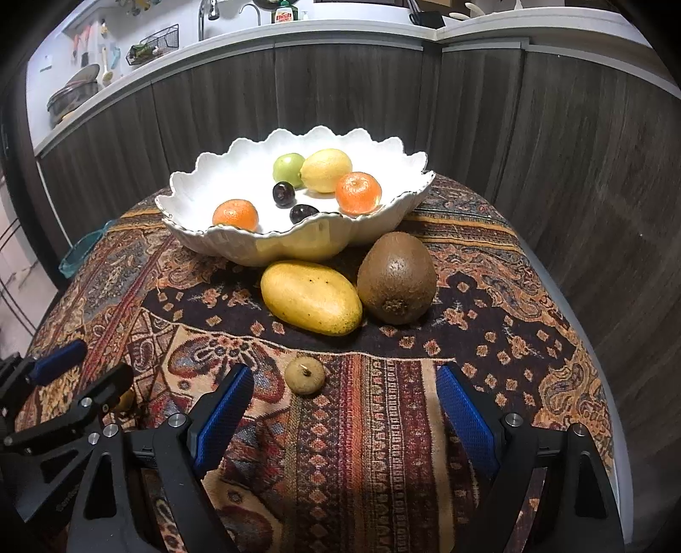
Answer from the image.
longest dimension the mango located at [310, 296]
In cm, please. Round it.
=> 7 cm.
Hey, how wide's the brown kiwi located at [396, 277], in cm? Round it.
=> 5 cm.
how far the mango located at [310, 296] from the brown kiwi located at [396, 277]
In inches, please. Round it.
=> 2 in.
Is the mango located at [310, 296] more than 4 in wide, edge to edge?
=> No.
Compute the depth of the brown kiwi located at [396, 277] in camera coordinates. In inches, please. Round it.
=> 6 in.
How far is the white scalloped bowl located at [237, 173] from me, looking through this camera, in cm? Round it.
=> 31 cm.
